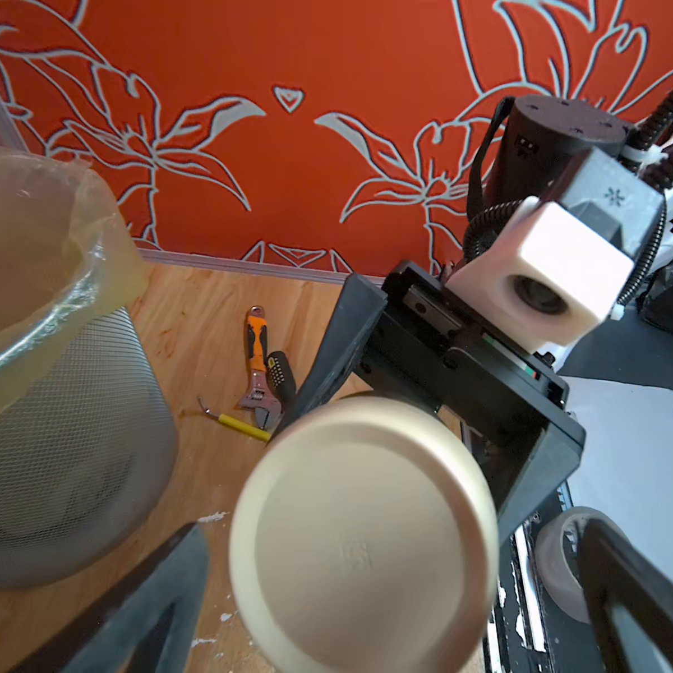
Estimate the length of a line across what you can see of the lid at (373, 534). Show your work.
Real span ~ 7.1 cm
Opposite edges: (230, 534), (497, 534)
Span in pixels = 497 - 230 = 267 px
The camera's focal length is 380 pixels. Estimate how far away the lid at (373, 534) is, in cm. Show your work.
Distance = focal length * real span / span in pixels = 380 * 7.1 / 267 = 10.1 cm
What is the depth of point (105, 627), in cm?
6.4
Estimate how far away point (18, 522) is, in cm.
31.0
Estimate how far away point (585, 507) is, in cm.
44.3
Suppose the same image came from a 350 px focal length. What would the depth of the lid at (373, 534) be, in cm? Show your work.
Distance = focal length * real span / span in pixels = 350 * 7.1 / 267 = 9.3 cm
